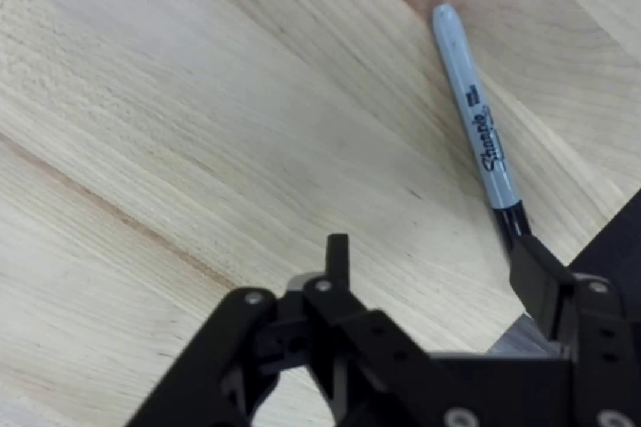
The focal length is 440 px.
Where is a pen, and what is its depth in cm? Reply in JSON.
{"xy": [460, 66], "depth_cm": 17.1}
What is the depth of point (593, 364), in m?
0.084
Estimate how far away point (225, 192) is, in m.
0.191
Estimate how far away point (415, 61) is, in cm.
17.9
